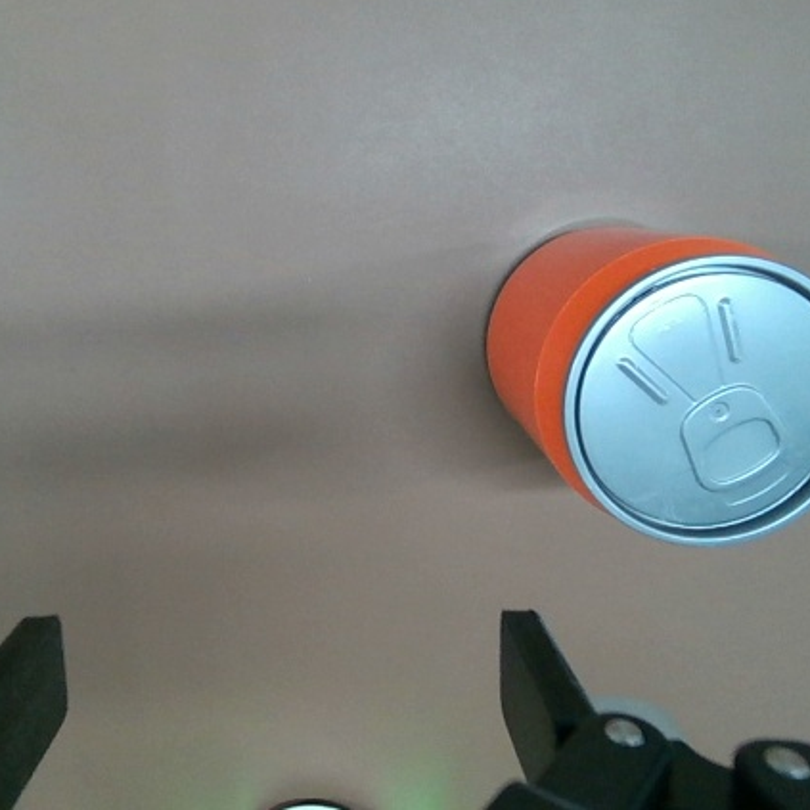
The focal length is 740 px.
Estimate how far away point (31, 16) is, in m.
0.571
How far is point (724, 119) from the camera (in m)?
0.566
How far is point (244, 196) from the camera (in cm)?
59.3
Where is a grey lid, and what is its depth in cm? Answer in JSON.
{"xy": [717, 389], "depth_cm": 40.3}
